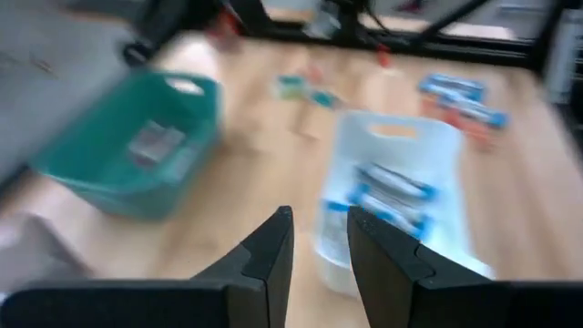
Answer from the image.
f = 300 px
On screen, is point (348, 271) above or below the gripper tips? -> below
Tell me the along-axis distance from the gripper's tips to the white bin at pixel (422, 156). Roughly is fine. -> 25 centimeters
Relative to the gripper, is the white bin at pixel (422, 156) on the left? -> nope
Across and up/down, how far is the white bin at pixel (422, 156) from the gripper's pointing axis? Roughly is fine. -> right by 15 centimeters, down by 6 centimeters
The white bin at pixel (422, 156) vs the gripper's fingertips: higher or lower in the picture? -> higher
